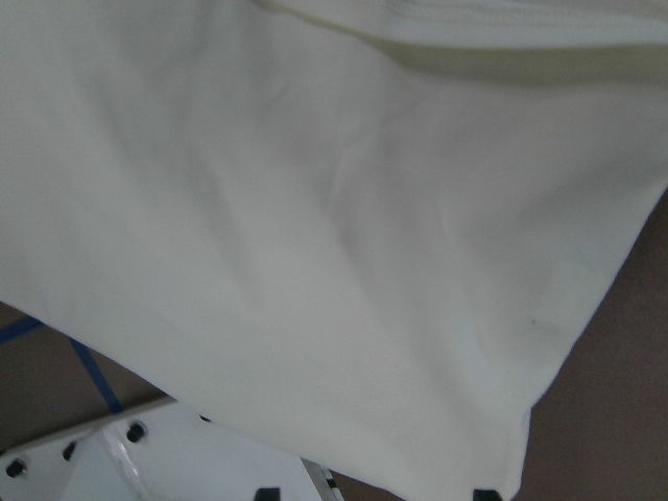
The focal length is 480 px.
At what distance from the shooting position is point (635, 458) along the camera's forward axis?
257 millimetres

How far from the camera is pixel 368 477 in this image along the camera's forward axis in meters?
0.287

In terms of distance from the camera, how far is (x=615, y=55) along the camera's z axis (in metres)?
0.206

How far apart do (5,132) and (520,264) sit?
1.007 ft

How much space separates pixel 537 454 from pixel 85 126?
0.317m

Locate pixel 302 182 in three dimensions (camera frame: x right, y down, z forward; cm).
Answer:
(-1.7, -3.5, 25.4)

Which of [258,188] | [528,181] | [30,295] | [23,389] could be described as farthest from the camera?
[23,389]

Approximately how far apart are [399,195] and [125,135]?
15.8cm

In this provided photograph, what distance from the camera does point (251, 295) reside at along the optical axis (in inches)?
10.70

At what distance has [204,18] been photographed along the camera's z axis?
247 mm

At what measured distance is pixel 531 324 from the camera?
24.9 centimetres

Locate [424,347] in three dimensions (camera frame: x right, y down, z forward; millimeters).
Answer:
(48, 53, 261)

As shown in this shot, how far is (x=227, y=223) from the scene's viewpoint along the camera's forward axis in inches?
10.56

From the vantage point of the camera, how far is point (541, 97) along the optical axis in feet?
0.718

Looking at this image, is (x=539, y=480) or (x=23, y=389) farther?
(x=23, y=389)

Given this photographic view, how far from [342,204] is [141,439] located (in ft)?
0.712

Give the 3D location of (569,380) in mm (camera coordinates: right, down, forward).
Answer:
(123, 69, 254)

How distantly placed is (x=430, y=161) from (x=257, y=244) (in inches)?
4.03

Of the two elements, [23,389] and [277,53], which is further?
[23,389]

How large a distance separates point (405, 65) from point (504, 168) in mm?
69

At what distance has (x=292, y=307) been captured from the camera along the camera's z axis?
268 millimetres

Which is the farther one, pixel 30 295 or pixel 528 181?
pixel 30 295

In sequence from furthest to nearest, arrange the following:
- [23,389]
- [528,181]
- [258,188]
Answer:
[23,389] → [258,188] → [528,181]
